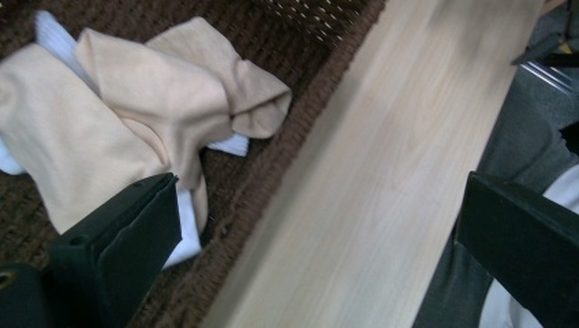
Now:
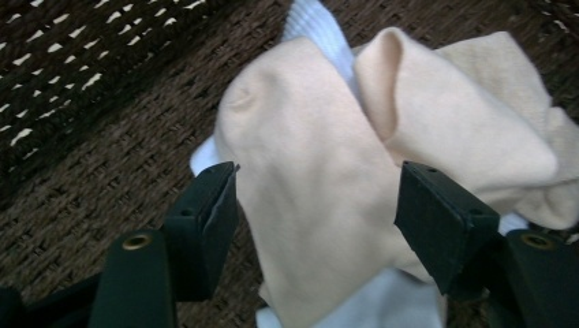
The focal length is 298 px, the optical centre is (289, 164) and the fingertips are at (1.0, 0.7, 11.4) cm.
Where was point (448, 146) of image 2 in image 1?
[148, 98]
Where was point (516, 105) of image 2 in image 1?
[214, 64]
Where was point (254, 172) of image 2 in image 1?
[25, 145]
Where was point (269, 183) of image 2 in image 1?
[35, 149]
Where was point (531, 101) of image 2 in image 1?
[222, 60]
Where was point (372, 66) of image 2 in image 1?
[84, 56]
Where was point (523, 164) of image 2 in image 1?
[202, 98]
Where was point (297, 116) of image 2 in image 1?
[35, 99]
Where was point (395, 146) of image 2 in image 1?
[111, 105]
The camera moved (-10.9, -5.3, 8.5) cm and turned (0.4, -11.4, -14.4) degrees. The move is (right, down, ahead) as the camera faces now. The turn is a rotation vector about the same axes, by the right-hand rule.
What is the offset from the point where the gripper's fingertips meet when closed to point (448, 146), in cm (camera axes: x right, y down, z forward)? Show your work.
In image 1: (148, 98)
Lens distortion: small
Corrected for the turn = (148, 98) rotated by (-0.4, 11.4, 14.4) degrees = (233, 81)
Parallax in x = 233 − 448 = -215 px
Pixels from centre = 233 − 289 = -56 px
Depth = (focal length × move right − pixels from centre × move ahead) / parallax = (298 × (-10.9) − (-56) × 8.5) / (-215) = (-3248.2 − (-476)) / (-215) = -2772.2 / (-215) = 12.9 cm
Right of the camera = (x − centre x) × depth / focal length = (448 − 289) × 12.9 / 298 = 6.9 cm
Down from the camera = (y − centre y) × depth / focal length = (146 − 164) × 12.9 / 298 = -0.8 cm
From the fingertips = (right, down, depth) − fingertips = (6.9, -0.8, 12.9) − (1.0, 0.7, 11.4) = (5.9, -1.5, 1.5) cm
Would the fingertips close on that exact spot? no
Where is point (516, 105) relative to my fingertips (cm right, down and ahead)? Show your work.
In image 1: (214, 64)
Lens distortion: small
Corrected for the turn = (214, 64) rotated by (-0.4, 11.4, 14.4) degrees = (300, 61)
Parallax in x = 300 − 516 = -216 px
Pixels from centre = 300 − 289 = 11 px
Depth = (focal length × move right − pixels from centre × move ahead) / parallax = (298 × (-10.9) − 11 × 8.5) / (-216) = (-3248.2 − 93.5) / (-216) = -3341.7 / (-216) = 15.5 cm
Right of the camera ≈ 12.0 cm
Down from the camera ≈ -3.1 cm
From the fingertips = (right, down, depth) − fingertips = (12.0, -3.1, 15.5) − (1.0, 0.7, 11.4) = (11.0, -3.8, 4.1) cm
Would the fingertips close on that exact spot? no
